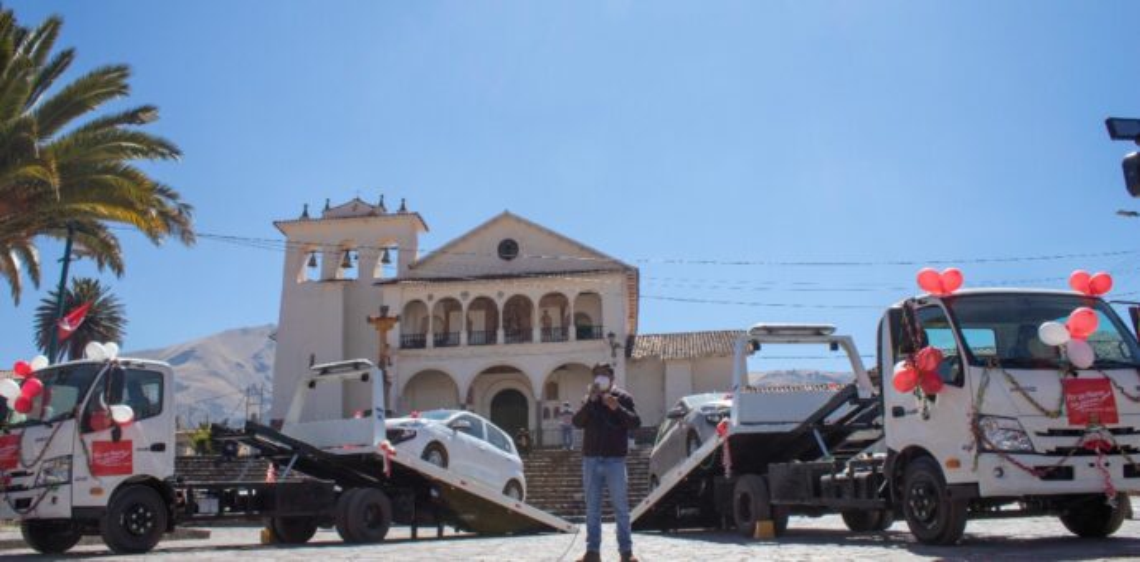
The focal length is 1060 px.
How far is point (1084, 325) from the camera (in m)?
8.508
